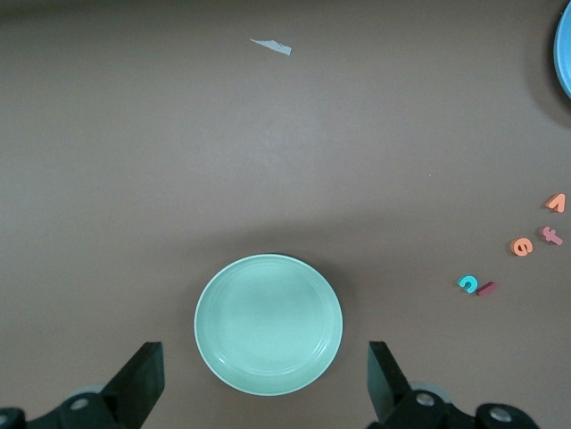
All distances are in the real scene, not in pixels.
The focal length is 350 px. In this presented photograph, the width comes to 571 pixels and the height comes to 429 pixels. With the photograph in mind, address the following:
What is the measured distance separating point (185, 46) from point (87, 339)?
16.58 inches

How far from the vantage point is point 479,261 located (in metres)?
0.480

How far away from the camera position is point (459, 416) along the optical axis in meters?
0.104

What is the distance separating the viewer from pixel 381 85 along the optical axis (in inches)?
17.82

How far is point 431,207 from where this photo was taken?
0.471 meters

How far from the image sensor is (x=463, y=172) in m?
0.467

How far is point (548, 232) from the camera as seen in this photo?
18.56 inches

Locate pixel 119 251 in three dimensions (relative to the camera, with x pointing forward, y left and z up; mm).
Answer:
(471, 232, -45)

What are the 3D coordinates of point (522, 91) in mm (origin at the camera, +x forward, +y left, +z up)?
(456, -312, 169)

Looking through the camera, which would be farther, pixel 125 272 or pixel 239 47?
pixel 125 272

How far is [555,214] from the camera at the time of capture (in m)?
0.475

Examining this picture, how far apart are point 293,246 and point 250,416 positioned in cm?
25.9

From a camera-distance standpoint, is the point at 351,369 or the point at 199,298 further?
the point at 351,369

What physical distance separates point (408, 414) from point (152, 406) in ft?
0.319

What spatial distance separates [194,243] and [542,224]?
483 mm

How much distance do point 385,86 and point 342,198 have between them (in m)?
0.158

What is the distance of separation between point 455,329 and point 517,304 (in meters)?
0.094

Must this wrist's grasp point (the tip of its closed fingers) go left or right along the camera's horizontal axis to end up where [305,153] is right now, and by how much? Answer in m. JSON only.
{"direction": "right", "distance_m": 0.033}

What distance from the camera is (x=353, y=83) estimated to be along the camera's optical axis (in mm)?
452

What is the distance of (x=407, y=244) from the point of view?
476 mm

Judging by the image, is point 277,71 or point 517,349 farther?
point 517,349

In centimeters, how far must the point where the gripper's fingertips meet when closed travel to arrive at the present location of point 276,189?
31.8

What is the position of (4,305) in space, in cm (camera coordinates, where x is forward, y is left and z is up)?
(47.7, 39.4, -12.0)

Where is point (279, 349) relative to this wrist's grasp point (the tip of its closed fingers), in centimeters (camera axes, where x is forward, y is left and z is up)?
(32.0, 0.2, -12.1)

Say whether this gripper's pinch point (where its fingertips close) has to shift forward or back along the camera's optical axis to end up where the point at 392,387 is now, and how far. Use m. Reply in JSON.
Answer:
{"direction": "back", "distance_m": 0.050}
